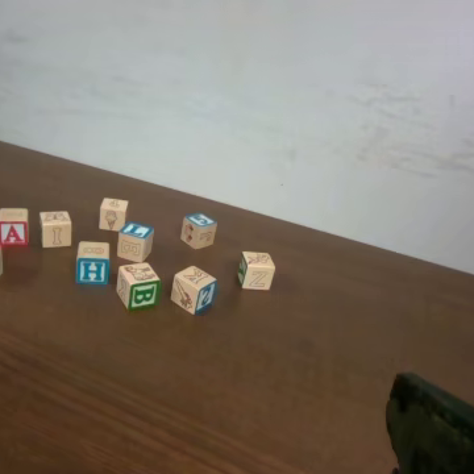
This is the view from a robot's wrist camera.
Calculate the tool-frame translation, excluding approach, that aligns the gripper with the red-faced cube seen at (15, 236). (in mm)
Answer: left 180 / down 118
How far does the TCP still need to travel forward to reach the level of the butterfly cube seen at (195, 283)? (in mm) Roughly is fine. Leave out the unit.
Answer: 269
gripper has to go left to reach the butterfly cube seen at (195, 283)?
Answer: No.
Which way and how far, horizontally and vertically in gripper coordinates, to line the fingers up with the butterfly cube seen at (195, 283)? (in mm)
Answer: right 11 / down 133
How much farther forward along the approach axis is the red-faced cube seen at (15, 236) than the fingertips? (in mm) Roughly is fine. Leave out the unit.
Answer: 341
